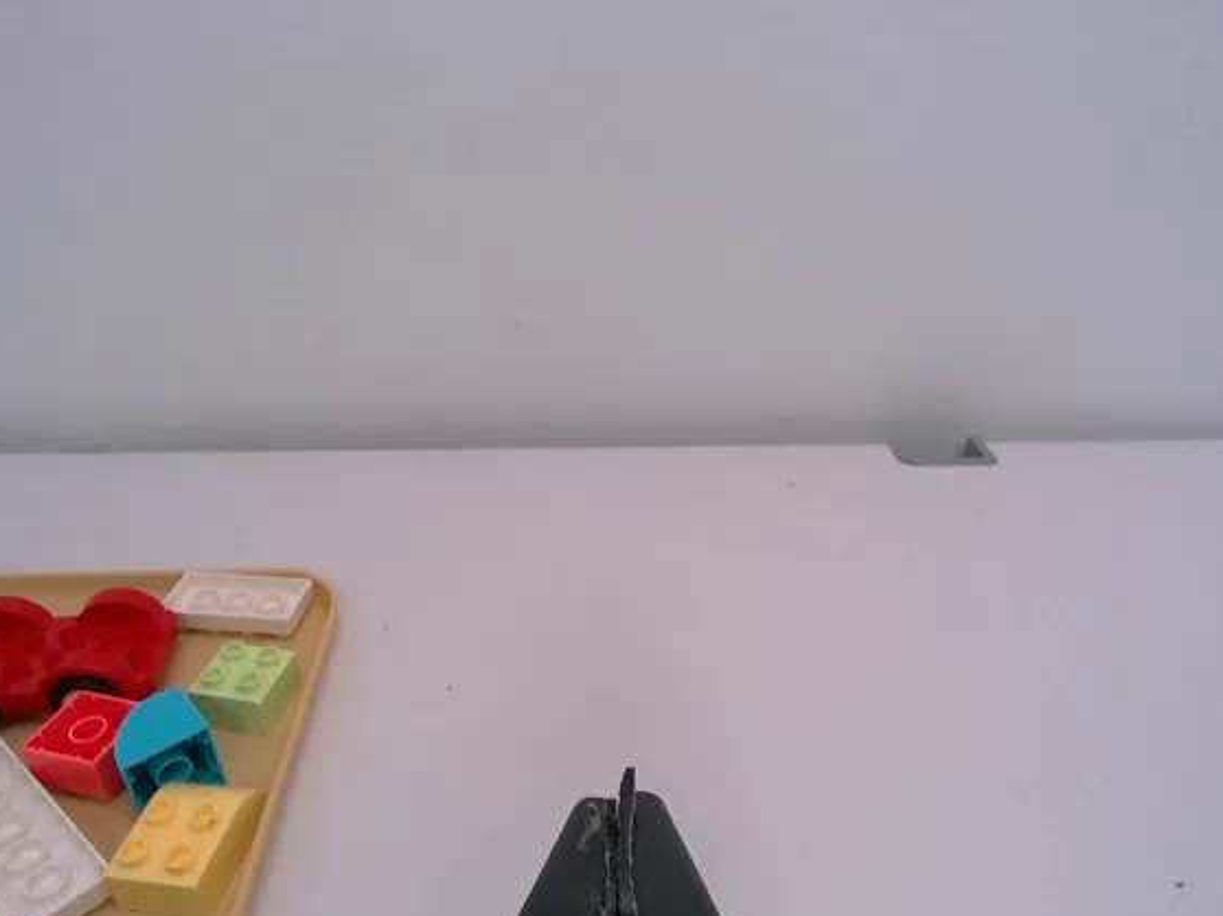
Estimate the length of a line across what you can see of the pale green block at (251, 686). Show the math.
Physical size ≈ 3.6 cm
Edges: (214, 659), (281, 709)
Size in the image = √((281 − 214)² + (709 − 659)²) = 84 px
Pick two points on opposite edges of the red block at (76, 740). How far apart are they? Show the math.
Physical size ≈ 3.8 cm
Edges: (68, 791), (84, 692)
Size in the image = √((84 − 68)² + (791 − 692)²) = 100 px
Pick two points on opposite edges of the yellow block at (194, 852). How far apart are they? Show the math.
Physical size ≈ 3.7 cm
Edges: (138, 821), (232, 873)
Size in the image = √((232 − 138)² + (873 − 821)²) = 107 px
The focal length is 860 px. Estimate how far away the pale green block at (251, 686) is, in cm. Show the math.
Depth = focal length × physical size ÷ size in the image = 860 × 3.6 ÷ 84 = 36.9 cm
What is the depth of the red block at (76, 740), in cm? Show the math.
Depth = focal length × physical size ÷ size in the image = 860 × 3.8 ÷ 100 = 32.7 cm
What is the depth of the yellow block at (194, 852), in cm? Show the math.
Depth = focal length × physical size ÷ size in the image = 860 × 3.7 ÷ 107 = 29.7 cm
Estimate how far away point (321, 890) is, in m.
0.294
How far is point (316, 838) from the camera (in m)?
0.312
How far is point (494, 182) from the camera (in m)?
0.500
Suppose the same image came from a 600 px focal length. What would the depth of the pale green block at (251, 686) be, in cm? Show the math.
Depth = focal length × physical size ÷ size in the image = 600 × 3.6 ÷ 84 = 25.7 cm
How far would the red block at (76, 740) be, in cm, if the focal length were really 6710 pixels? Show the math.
Depth = focal length × physical size ÷ size in the image = 6710 × 3.8 ÷ 100 = 255.0 cm
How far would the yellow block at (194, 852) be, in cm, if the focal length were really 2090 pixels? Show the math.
Depth = focal length × physical size ÷ size in the image = 2090 × 3.7 ÷ 107 = 72.3 cm
